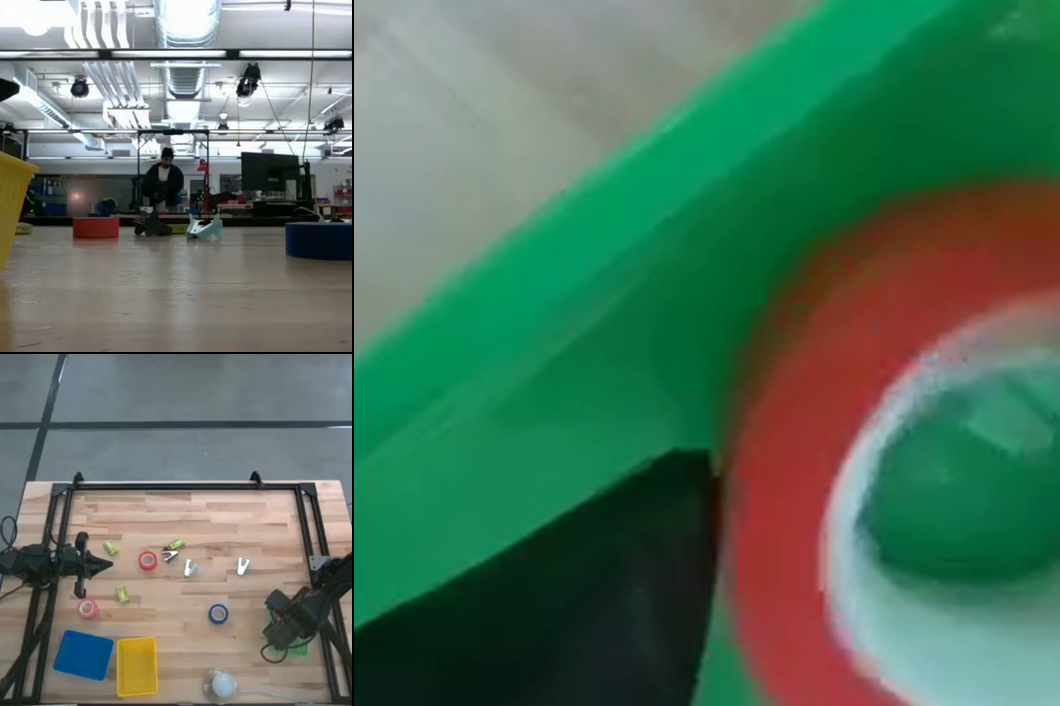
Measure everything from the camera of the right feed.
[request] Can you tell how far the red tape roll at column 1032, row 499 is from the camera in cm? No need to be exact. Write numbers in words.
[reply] Thirteen centimetres.
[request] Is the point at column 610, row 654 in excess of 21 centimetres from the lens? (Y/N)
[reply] N.
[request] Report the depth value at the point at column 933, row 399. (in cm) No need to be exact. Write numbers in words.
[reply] Thirteen centimetres.
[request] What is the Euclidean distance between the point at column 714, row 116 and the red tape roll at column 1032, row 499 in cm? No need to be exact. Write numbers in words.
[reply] Eight centimetres.
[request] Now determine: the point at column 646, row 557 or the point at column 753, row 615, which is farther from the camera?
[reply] The point at column 753, row 615.
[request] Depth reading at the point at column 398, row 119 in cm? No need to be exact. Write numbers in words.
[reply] Thirteen centimetres.
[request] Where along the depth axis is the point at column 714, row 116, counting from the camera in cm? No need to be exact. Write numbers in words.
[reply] Seven centimetres.
